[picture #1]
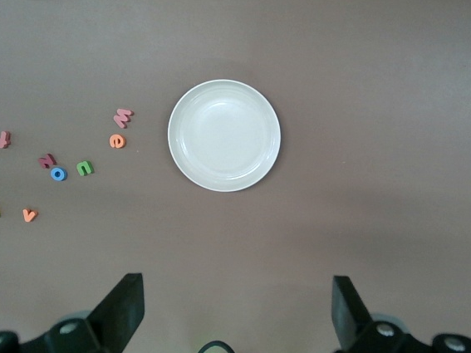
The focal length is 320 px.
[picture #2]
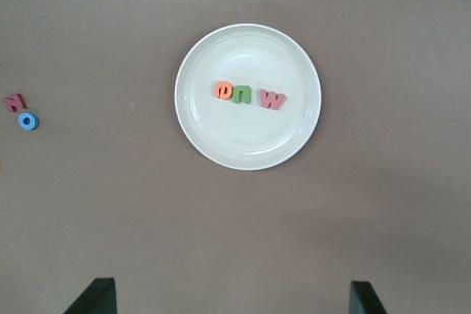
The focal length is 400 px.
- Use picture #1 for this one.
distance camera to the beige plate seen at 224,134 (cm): 58.7
